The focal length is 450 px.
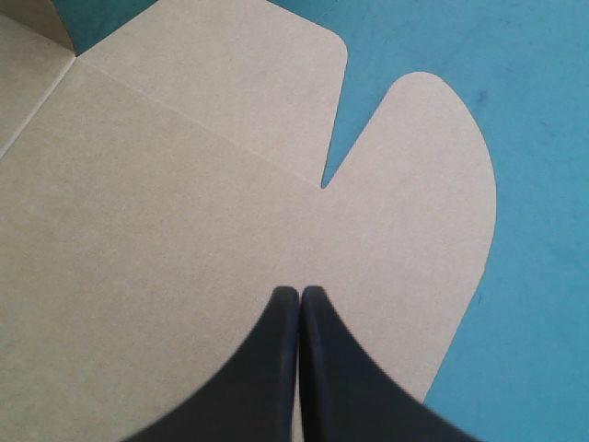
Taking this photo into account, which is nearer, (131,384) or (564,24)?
(131,384)

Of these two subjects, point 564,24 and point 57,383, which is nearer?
point 57,383

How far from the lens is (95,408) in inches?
9.37

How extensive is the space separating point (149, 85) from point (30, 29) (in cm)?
9.2

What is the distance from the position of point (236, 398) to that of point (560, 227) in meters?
0.248

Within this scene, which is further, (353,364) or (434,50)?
(434,50)

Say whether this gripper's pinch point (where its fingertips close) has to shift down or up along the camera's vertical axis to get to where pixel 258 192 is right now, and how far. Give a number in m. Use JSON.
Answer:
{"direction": "up", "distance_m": 0.036}

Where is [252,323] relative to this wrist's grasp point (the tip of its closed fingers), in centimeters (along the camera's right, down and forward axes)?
(-2.4, 3.5, 12.6)

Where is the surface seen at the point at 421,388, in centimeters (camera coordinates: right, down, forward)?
(6.6, 9.8, 23.7)

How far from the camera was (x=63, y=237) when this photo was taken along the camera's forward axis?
0.264 metres

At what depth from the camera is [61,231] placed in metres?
0.264

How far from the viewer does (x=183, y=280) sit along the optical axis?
0.255m

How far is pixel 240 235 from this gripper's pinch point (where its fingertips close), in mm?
143

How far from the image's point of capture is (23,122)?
0.284 m

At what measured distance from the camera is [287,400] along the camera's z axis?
0.232 ft

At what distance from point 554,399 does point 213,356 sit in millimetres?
178

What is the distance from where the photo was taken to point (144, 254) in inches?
10.22

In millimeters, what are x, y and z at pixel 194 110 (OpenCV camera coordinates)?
(-62, -56, 284)

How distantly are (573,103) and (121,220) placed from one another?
0.918ft

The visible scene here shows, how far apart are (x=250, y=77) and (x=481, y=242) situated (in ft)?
0.559

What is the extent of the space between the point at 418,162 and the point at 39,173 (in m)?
0.227

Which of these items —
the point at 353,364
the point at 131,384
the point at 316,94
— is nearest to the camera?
the point at 353,364

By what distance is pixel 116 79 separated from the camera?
0.290 m

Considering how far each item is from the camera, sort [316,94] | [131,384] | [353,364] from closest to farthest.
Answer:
[353,364]
[131,384]
[316,94]

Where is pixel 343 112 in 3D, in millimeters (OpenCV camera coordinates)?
(31, -54, 281)

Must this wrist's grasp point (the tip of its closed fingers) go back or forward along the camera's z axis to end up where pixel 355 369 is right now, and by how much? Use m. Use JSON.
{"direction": "back", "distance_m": 0.042}

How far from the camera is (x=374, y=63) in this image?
0.952 ft
